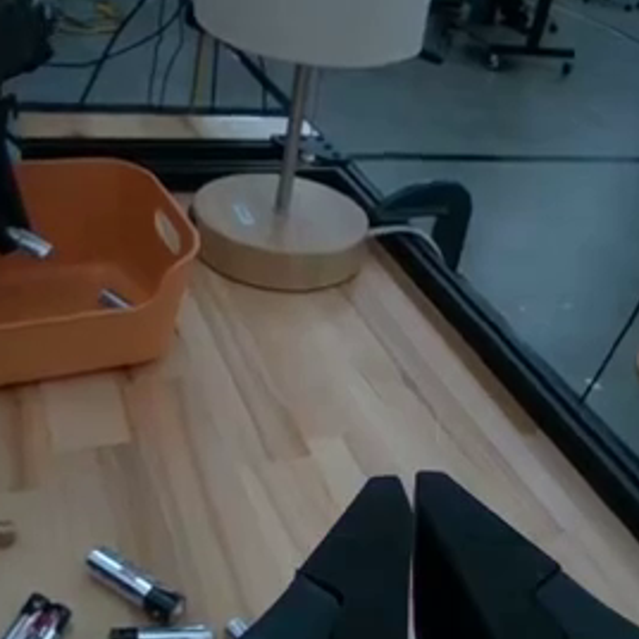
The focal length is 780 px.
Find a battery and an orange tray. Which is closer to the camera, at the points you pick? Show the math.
Battery: pixel (141, 587), depth ≈ 34.3 cm
Orange tray: pixel (8, 342), depth ≈ 41.6 cm
Comparison: 34.3 < 41.6
Closer: battery
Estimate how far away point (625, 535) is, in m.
0.429
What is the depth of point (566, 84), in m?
4.413
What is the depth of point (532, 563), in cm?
7.6
